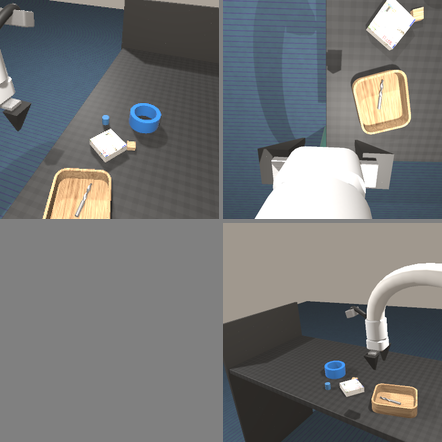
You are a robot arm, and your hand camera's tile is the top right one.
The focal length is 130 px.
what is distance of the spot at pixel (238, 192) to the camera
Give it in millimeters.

Estimated at 1519 mm.

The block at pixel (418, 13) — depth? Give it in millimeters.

That's 306 mm.

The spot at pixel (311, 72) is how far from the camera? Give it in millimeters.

Depth: 1101 mm.

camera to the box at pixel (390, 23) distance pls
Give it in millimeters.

The camera is 305 mm from the box at pixel (390, 23).

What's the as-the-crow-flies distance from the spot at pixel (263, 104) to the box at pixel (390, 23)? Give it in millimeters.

Roughly 1193 mm in a straight line.

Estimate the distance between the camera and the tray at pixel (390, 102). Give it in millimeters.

Approximately 382 mm.

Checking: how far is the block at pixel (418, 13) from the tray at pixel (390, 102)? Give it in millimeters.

~228 mm

